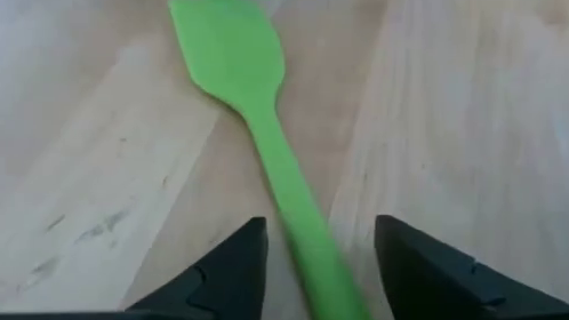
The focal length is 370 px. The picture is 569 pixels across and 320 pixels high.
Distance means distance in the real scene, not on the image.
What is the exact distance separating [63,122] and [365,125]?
0.107m

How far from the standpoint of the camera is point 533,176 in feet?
0.461

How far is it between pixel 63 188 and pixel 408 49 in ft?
0.482

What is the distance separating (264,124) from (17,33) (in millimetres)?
103

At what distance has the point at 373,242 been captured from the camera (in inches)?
4.65

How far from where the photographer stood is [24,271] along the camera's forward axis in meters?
0.099

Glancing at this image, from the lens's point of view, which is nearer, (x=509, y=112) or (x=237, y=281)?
(x=237, y=281)

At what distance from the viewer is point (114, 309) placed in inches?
3.86

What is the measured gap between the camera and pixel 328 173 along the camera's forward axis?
0.129 meters

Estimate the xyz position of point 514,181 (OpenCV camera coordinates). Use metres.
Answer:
(0.087, 0.008, 0.138)

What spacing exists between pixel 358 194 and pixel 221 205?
4.6cm

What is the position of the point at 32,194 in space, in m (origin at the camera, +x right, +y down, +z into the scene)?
(-0.076, 0.011, 0.110)

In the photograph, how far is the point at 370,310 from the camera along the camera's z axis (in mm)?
106

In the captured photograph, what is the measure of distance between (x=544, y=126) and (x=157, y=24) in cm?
16.7

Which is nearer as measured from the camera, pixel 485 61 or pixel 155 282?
pixel 155 282

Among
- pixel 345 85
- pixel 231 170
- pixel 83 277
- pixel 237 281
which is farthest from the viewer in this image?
pixel 345 85

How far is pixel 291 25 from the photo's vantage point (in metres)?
0.161

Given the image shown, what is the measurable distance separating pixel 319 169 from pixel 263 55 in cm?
5.1

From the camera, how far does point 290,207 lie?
0.118 meters

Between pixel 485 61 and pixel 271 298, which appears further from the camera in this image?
pixel 485 61

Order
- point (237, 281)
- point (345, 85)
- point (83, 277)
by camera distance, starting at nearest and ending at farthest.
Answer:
point (237, 281)
point (83, 277)
point (345, 85)

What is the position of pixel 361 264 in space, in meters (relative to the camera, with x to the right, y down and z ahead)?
(0.024, 0.032, 0.114)

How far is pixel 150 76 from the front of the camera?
139mm
